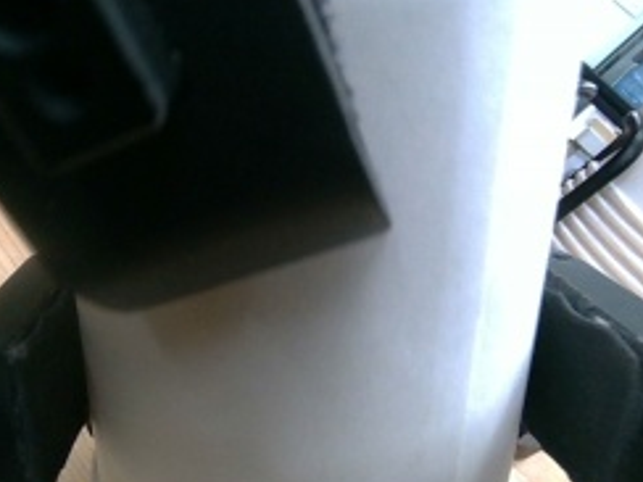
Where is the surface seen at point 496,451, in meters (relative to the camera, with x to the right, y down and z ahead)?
(0.022, 0.026, 0.075)

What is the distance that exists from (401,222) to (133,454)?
0.148 ft

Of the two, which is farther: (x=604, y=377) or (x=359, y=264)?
(x=604, y=377)

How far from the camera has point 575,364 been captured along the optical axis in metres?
0.08

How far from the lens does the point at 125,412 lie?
0.220 ft

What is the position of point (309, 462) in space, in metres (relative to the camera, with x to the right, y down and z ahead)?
(-0.001, 0.024, 0.062)

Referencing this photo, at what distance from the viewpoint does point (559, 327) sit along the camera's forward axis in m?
0.08

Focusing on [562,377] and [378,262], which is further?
[562,377]

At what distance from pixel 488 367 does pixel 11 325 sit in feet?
0.18

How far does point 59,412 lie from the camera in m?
0.07

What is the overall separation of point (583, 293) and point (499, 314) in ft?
0.08

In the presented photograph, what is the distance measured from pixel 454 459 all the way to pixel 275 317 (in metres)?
0.03

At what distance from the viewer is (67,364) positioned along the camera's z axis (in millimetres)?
72

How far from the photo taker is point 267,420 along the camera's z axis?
59mm

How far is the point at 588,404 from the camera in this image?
0.07 m

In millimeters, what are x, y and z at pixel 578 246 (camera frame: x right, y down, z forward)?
(98, 2, 236)

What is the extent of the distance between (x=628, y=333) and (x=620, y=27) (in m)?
4.98

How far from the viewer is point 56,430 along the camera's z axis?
0.227ft

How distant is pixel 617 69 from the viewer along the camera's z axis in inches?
162.98
